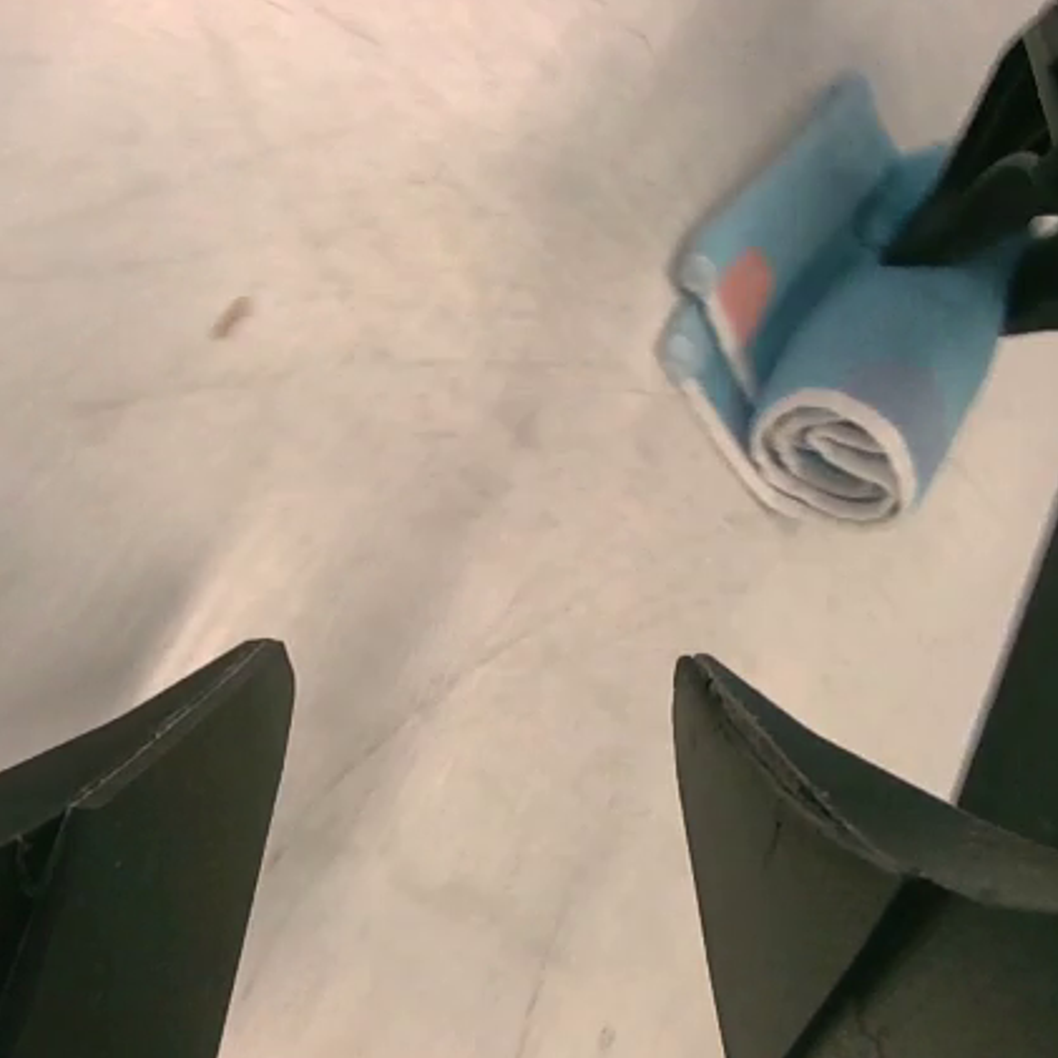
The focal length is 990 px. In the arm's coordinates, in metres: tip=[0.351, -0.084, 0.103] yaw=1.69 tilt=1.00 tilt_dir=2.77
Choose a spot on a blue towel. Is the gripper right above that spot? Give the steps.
Blue towel: pixel (830, 365)
Where the gripper would land: (249, 615)
Error right in the picture ~ 0.163 m
Error up in the picture ~ 0.067 m
Picture right, in the arm's axes = (cos(yaw), sin(yaw)) = (cos(1.69), sin(1.69)) = (-0.119, 0.993)
Picture up, in the arm's axes = (-sin(yaw), cos(yaw)) = (-0.993, -0.119)
Move = error right * picture right + error up * picture up = 0.163 * (-0.119, 0.993) + 0.067 * (-0.993, -0.119) = (-0.086, 0.154) m
Target = tip + move = (0.351, -0.084) + (-0.086, 0.154) = (0.265, 0.070) m
Length of the move = sqrt((-0.086)**2 + 0.154**2) = 0.176 m
Lined up (within 0.02 m)? 0.176 >= 0.02, so no
